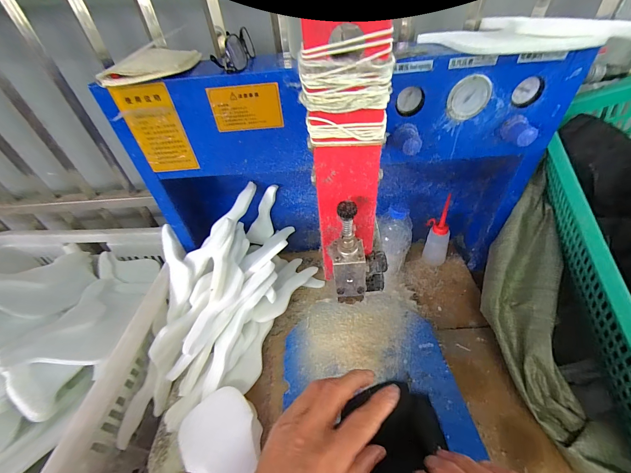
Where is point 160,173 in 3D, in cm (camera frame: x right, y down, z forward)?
(-26.3, -10.6, 45.6)

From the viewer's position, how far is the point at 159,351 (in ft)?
1.578

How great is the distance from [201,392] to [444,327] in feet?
1.522

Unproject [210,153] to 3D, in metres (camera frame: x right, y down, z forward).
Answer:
(-0.173, -0.137, 0.444)

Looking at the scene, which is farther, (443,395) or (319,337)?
(319,337)

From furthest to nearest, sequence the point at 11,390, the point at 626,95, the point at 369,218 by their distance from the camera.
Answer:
the point at 626,95, the point at 11,390, the point at 369,218

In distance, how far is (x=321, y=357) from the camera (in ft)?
1.697

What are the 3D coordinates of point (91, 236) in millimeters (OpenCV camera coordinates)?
(-572, -1, 688)

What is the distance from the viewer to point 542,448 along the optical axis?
0.401 metres

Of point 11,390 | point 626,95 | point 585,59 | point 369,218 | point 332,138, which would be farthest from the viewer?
point 626,95

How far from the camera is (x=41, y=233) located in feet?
2.429

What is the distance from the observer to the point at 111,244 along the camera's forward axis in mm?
683

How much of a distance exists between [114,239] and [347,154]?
714mm

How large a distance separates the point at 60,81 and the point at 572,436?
97.9 centimetres

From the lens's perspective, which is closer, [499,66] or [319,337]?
[499,66]

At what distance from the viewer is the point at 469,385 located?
0.466 m

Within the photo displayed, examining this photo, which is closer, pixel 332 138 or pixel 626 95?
pixel 332 138

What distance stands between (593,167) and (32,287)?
1060 mm

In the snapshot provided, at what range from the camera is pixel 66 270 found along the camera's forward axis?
2.071ft

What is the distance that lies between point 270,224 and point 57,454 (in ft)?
1.599

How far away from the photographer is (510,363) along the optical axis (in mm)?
428

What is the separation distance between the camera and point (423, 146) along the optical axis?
1.404 ft

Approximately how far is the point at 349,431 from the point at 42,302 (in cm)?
71.9
